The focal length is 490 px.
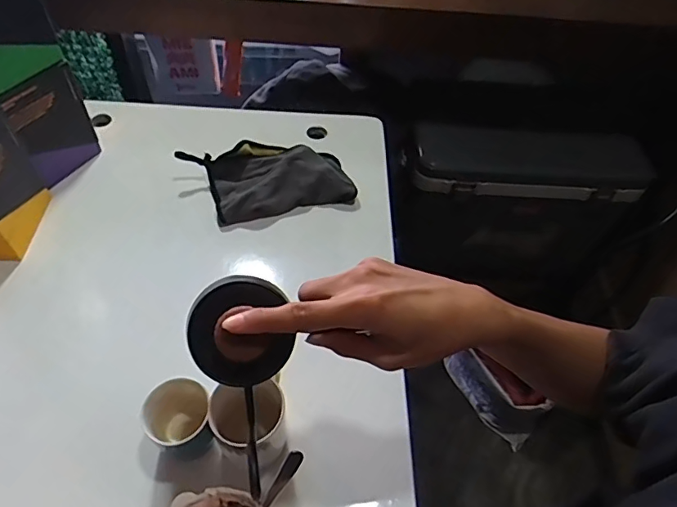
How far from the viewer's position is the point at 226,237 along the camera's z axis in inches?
27.48

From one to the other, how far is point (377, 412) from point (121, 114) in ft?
2.12

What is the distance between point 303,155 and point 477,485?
1.02 m

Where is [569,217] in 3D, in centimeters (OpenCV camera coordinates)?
(48.9, -7.7, 104.3)

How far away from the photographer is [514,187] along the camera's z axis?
3.206 ft

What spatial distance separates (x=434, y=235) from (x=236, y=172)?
0.55m

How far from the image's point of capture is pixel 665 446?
307 mm

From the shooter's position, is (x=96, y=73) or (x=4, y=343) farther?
(x=96, y=73)

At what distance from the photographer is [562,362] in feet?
1.27

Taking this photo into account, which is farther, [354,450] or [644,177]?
[644,177]

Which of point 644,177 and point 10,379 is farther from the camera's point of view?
point 644,177

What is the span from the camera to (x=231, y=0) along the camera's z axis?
0.80m

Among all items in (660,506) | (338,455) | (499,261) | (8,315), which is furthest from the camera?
(499,261)

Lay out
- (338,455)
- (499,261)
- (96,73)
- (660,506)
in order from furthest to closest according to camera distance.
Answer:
(96,73) > (499,261) > (338,455) > (660,506)

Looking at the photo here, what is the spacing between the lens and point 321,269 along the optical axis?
71.2 cm

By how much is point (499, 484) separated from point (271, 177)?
106.3 centimetres

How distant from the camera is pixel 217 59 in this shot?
1.39 meters

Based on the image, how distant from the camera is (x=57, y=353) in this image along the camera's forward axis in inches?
23.10

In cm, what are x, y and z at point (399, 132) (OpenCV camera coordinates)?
(12.7, -25.2, 102.7)

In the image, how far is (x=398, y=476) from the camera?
522mm

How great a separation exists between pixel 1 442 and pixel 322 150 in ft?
1.89

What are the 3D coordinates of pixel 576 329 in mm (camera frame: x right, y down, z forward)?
(202, 64, 417)

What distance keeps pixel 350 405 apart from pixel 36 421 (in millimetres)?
354
